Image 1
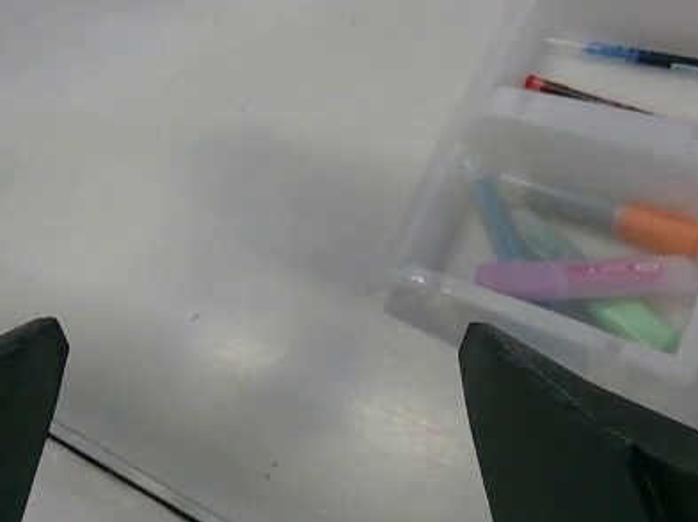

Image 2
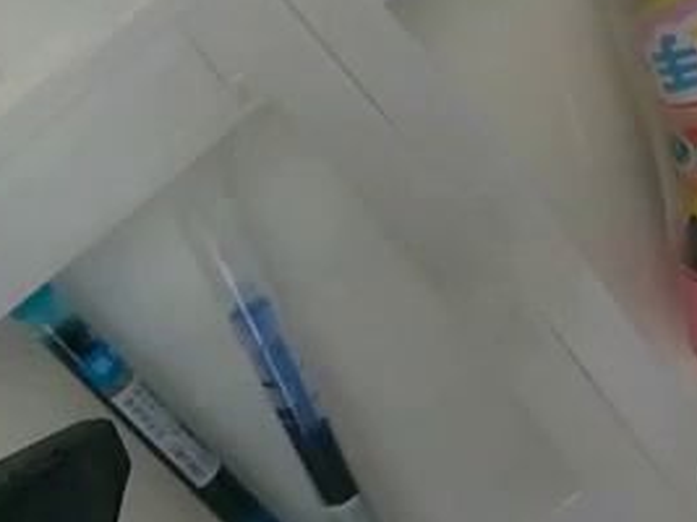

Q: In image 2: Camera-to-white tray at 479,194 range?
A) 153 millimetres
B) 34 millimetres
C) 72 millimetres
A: A) 153 millimetres
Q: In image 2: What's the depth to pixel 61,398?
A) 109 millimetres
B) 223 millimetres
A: B) 223 millimetres
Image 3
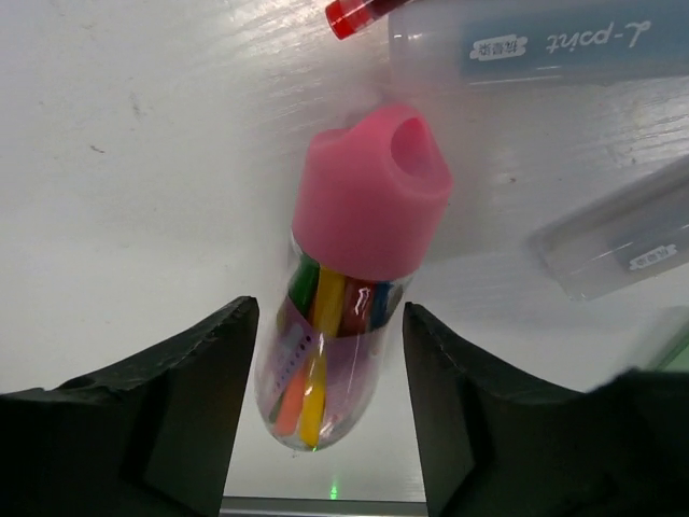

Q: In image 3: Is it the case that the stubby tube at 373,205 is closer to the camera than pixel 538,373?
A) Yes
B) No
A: A) Yes
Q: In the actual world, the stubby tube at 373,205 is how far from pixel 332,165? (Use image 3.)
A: 15 millimetres
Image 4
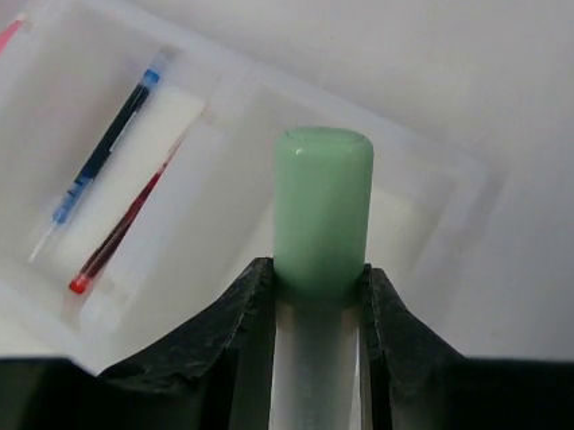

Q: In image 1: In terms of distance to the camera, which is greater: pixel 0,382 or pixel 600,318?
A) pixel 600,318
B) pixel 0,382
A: A) pixel 600,318
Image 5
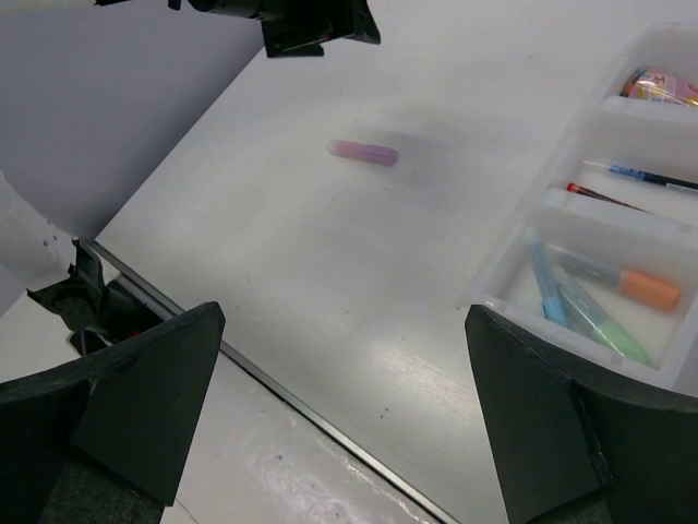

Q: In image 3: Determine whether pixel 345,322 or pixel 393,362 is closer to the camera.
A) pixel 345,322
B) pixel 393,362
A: A) pixel 345,322
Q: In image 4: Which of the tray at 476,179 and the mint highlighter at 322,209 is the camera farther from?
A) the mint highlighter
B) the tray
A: B) the tray
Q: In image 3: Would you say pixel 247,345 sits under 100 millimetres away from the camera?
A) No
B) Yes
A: A) No
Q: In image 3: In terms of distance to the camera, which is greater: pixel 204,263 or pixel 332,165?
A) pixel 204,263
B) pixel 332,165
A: A) pixel 204,263
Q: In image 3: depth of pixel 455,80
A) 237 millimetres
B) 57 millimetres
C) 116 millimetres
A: C) 116 millimetres
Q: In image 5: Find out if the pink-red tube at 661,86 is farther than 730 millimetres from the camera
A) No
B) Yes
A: A) No
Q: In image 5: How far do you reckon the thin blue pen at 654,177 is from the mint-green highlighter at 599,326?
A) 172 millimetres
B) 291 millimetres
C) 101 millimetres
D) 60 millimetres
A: A) 172 millimetres
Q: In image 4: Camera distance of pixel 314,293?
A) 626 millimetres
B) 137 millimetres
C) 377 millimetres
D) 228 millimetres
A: B) 137 millimetres
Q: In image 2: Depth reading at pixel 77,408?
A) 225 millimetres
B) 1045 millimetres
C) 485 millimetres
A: A) 225 millimetres
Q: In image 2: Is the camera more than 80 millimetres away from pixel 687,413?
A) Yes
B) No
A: A) Yes
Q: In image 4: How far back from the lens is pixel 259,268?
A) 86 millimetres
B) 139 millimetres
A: B) 139 millimetres
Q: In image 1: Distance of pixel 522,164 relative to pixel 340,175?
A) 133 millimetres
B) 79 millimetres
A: A) 133 millimetres
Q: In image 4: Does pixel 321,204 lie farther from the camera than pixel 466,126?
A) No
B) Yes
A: A) No
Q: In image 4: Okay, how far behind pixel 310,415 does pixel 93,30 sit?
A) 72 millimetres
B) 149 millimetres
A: B) 149 millimetres
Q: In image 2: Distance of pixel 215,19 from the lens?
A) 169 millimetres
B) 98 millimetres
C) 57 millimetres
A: A) 169 millimetres
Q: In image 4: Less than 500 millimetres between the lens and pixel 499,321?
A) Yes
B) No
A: A) Yes
